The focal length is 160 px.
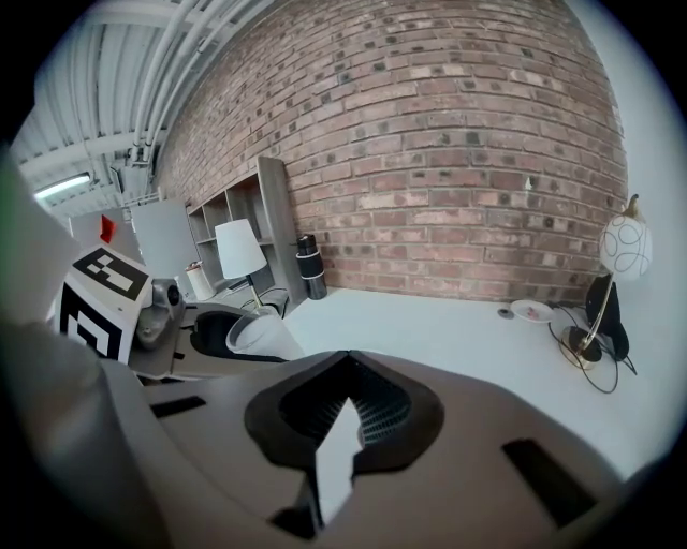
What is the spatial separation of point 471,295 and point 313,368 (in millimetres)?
606

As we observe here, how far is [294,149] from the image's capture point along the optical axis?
531mm

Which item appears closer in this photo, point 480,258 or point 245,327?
point 245,327

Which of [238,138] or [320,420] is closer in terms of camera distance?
[320,420]

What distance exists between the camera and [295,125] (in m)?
0.487

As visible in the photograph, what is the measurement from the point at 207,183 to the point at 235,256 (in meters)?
0.961

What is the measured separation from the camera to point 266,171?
0.505 metres

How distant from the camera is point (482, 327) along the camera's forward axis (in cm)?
37.8

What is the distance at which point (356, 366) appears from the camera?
9.1cm

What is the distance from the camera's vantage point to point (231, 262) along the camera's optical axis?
446 mm

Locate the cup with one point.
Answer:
(260, 334)

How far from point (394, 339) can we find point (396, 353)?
0.047 m

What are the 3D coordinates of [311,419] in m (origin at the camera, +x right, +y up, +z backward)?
(-0.019, -0.077, -0.067)

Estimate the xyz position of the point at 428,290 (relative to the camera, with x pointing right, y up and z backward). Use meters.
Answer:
(0.292, -0.059, -0.549)

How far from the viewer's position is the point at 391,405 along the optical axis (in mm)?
64

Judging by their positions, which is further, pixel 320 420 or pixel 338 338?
pixel 338 338

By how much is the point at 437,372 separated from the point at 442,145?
1.802ft

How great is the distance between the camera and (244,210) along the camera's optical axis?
2.207 feet
